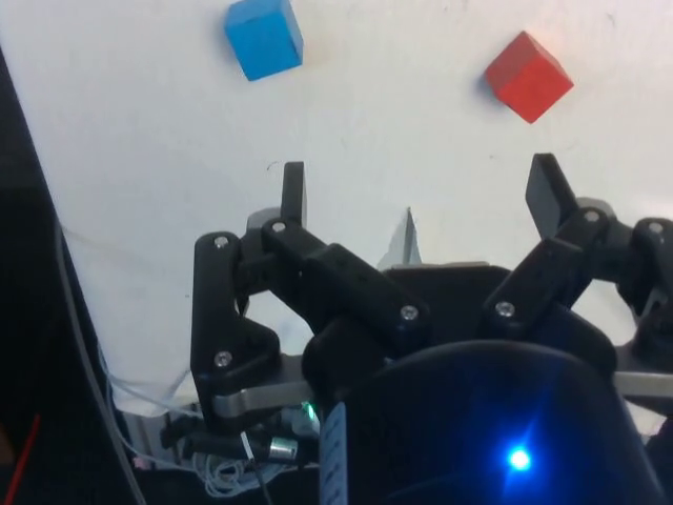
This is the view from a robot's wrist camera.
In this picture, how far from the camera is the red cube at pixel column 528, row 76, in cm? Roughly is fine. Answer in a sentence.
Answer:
In this image, the depth of the red cube at pixel column 528, row 76 is roughly 55cm.
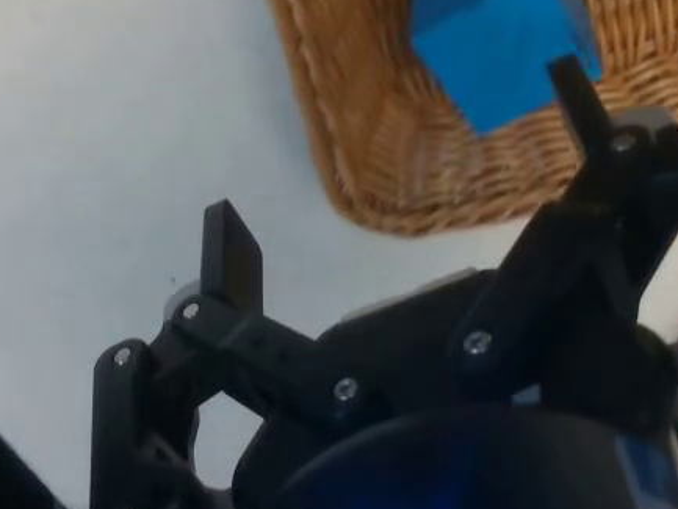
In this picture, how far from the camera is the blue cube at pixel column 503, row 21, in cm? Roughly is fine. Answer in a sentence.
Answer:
In this image, the depth of the blue cube at pixel column 503, row 21 is roughly 33cm.
